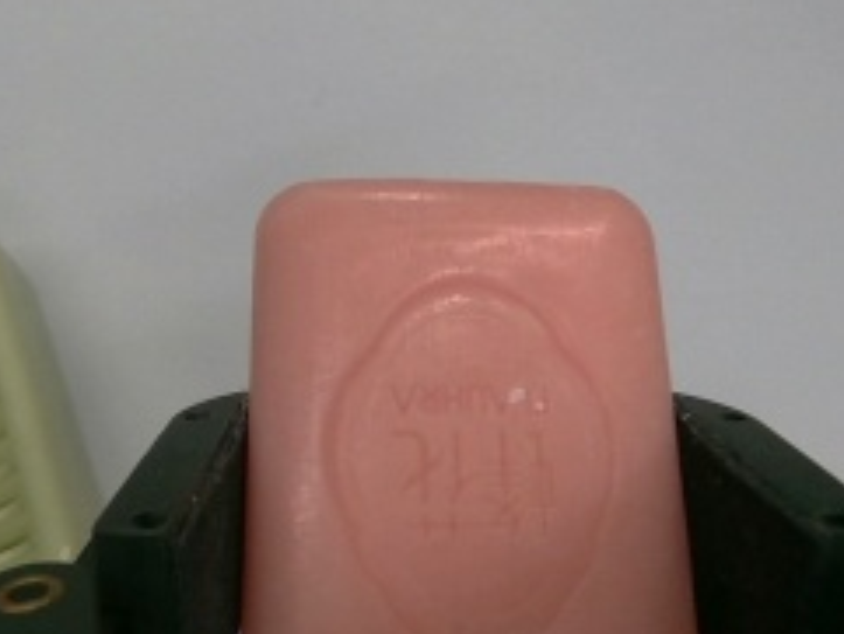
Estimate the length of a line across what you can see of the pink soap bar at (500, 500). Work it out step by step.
Real size ≈ 4.9 cm
Edges: (250, 500), (681, 500)
Size in the image = 681 - 250 = 431 px
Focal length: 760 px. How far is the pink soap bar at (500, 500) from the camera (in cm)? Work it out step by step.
Depth = focal length * real size / size in the image = 760 * 4.9 / 431 = 8.6 cm
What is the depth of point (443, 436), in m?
0.085
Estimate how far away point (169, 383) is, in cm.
19.7
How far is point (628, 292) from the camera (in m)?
0.091
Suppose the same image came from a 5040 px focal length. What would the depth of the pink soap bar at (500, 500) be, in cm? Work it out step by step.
Depth = focal length * real size / size in the image = 5040 * 4.9 / 431 = 57.3 cm
